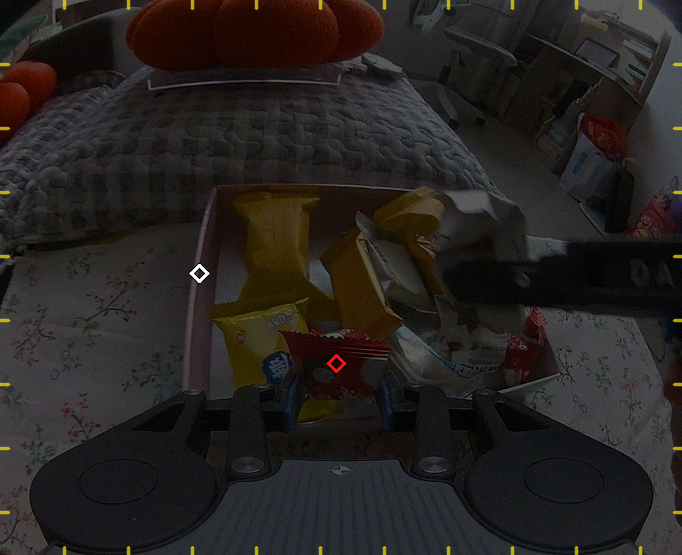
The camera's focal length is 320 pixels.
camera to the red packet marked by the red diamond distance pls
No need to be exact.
The red packet marked by the red diamond sits about 12 centimeters away.
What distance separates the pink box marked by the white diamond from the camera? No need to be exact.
Its depth is about 20 centimeters.
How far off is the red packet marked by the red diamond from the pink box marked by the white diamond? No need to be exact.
Roughly 13 centimeters.
